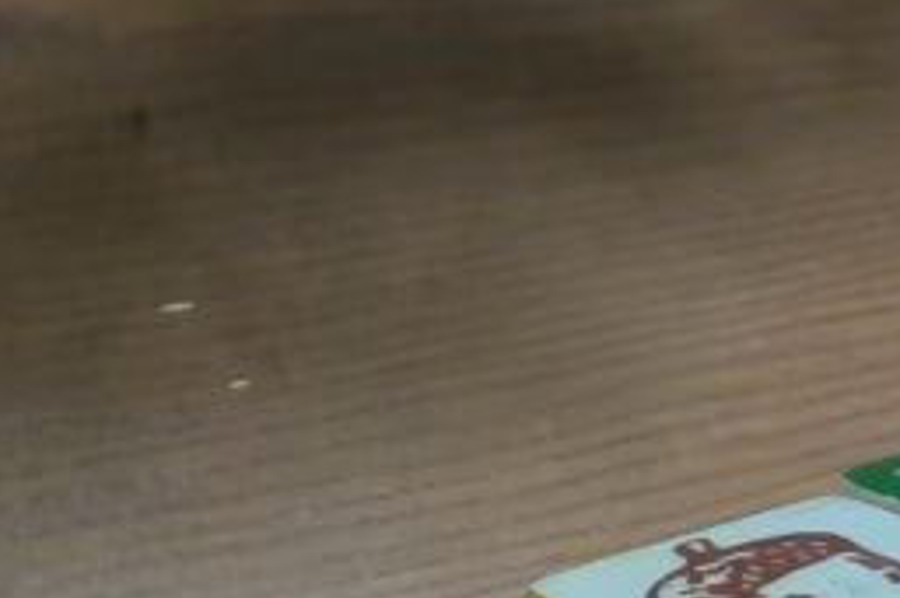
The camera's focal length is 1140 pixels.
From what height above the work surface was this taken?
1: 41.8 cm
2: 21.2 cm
2: 21.2 cm
